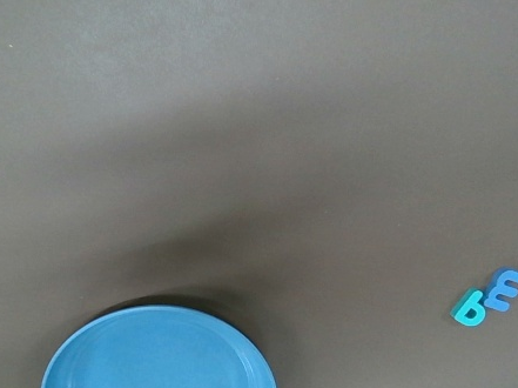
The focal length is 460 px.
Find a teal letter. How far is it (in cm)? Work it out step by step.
Position in the image: (468, 312)
Endpoints: (460, 322), (481, 298)
Span in pixels = √((481 − 460)² + (322 − 298)²) = 32 px
True span ≈ 2.6 cm
Depth = focal length × true span ÷ span in pixels = 460 × 2.6 ÷ 32 = 37.4 cm
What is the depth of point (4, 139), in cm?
32.1
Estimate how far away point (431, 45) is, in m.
0.31
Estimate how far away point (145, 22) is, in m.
0.30
